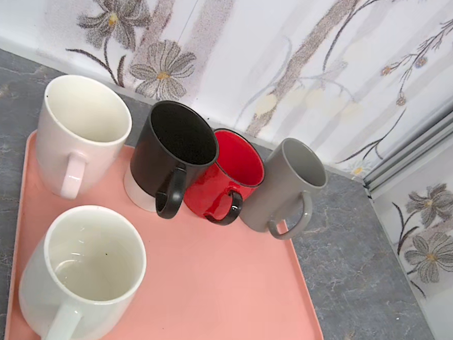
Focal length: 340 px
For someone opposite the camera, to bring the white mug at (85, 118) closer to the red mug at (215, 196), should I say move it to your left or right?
left
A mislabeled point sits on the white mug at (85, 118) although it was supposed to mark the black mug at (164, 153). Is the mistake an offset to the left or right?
left
